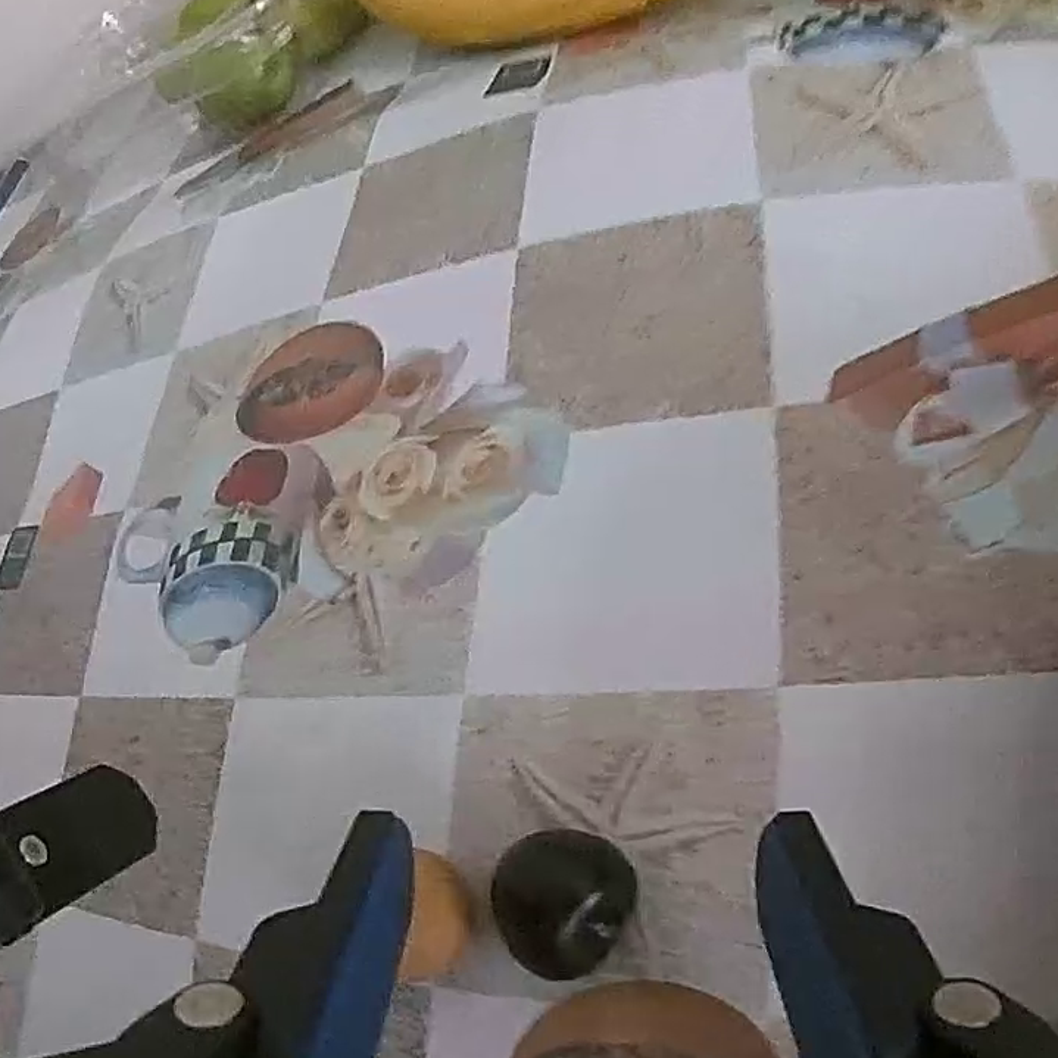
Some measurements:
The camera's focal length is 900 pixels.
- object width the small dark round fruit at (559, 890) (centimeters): 2.4
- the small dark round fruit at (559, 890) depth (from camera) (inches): 5.8
